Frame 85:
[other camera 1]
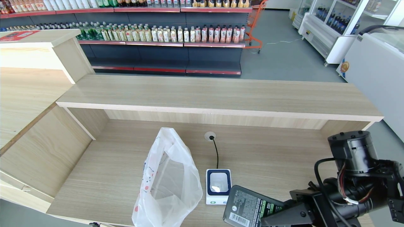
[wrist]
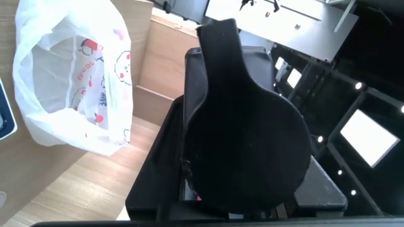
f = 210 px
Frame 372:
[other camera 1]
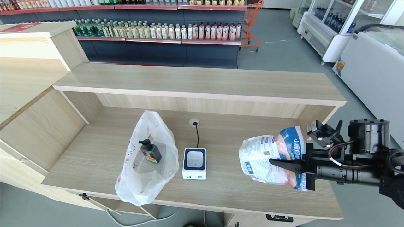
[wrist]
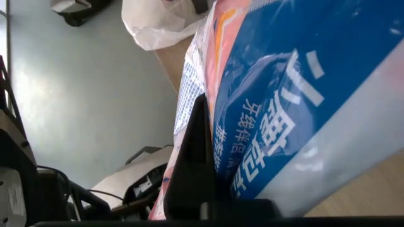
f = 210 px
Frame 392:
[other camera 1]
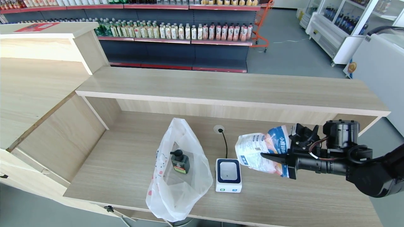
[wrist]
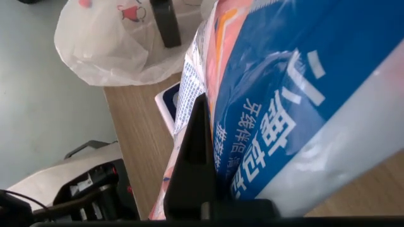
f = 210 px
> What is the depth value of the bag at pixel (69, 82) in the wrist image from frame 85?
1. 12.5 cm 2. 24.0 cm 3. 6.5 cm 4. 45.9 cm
4
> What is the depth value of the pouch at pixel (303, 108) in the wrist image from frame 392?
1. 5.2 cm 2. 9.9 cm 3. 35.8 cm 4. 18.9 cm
1
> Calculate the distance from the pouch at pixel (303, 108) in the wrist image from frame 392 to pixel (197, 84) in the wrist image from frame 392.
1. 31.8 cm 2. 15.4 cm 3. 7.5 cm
3
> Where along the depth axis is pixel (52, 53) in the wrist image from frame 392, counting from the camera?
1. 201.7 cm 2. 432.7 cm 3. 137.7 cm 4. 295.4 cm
3
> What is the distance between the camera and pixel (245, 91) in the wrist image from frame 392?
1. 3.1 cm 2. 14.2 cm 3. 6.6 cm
3
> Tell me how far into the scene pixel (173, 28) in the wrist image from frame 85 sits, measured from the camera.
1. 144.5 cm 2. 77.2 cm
2
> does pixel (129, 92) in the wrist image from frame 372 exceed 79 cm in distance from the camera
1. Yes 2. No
1
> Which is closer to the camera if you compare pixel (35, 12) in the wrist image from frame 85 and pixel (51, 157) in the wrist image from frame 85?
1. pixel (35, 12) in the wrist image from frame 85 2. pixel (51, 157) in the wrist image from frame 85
1
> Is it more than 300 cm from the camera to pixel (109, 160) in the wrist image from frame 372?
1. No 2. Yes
1
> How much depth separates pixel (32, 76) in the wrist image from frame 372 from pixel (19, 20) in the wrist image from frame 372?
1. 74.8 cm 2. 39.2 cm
2
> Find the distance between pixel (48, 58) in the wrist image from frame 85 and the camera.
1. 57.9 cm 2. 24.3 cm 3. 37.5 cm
3
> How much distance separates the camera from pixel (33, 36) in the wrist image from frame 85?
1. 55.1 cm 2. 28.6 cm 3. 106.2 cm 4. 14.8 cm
2
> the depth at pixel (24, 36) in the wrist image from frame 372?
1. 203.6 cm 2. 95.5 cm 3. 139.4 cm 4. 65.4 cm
1
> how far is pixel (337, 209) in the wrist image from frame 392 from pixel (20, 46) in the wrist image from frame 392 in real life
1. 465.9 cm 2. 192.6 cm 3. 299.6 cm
2
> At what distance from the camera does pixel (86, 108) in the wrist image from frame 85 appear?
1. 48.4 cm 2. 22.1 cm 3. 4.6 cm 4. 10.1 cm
1
